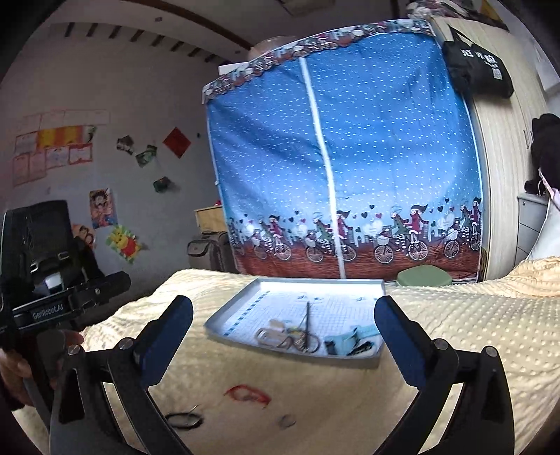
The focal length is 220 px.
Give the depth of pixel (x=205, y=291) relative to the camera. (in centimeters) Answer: 61.0
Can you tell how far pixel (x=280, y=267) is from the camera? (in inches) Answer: 50.7
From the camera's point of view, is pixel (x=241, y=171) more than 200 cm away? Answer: no
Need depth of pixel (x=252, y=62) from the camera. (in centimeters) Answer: 104.7
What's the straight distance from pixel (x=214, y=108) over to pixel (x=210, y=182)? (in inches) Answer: 66.5
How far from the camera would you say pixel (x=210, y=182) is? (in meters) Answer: 2.872
